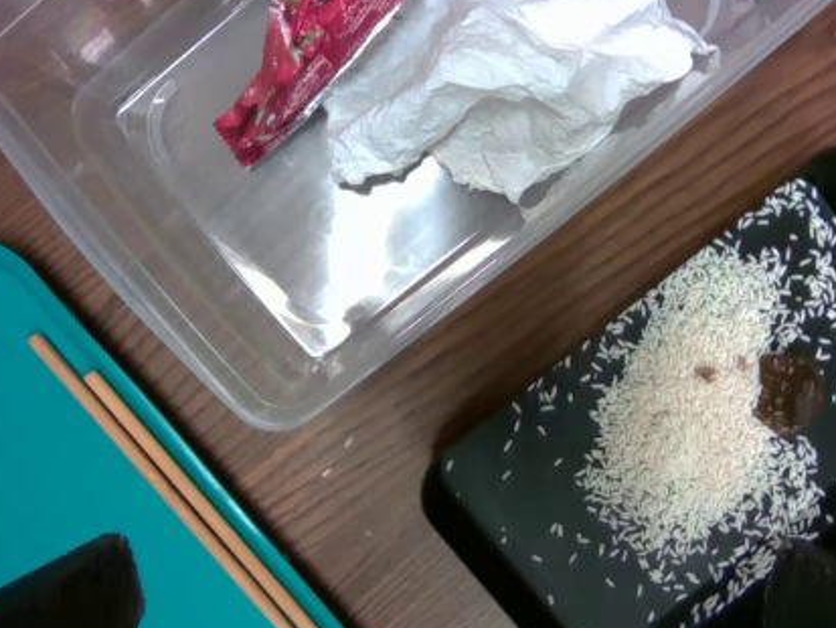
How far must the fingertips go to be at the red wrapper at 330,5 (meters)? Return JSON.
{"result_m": 0.265}
